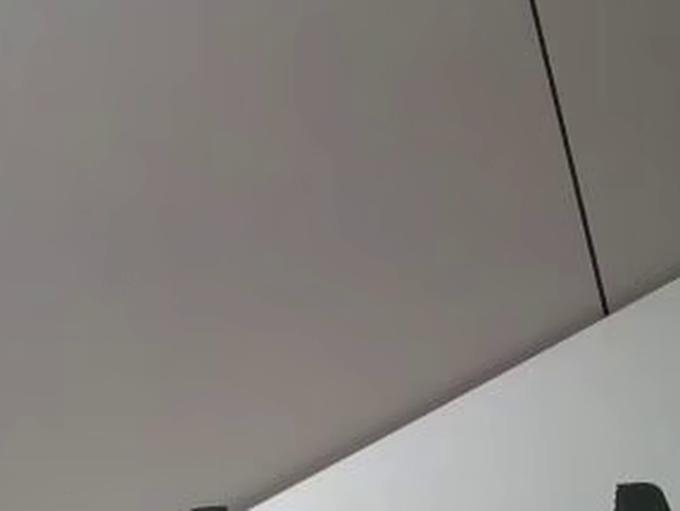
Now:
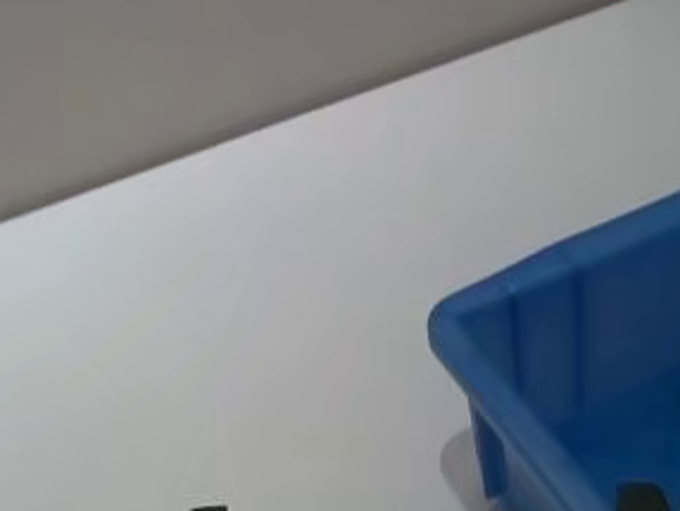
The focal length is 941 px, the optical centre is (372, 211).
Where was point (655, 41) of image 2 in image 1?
[564, 395]
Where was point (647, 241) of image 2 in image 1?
out of view
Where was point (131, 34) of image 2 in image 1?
[59, 470]
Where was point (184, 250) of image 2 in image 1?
out of view
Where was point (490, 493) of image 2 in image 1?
out of view
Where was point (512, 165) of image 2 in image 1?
out of view
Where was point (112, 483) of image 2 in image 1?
out of view
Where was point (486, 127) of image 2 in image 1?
out of view
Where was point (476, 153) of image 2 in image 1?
out of view
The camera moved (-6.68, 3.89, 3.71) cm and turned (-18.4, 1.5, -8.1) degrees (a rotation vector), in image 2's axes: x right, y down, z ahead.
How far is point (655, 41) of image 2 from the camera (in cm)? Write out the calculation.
Match in image 1: (564, 395)
Lens distortion: small
With the camera's turn undone = (564, 395) rotated by (18.4, -1.5, 8.1) degrees = (530, 114)
Parallax in x = 530 - 655 = -125 px
Pixels from centre = 530 - 372 = 158 px
Depth = (focal length * move right - pixels from centre * move ahead) / parallax = (941 * (-6.68) - 158 * 3.71) / (-125) = (-6285.88 - 586.18) / (-125) = -6872.06 / (-125) = 55.0 cm
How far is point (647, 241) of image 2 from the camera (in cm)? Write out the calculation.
Match in image 1: out of view, so can't triangulate
Depth ~ 29.7 cm
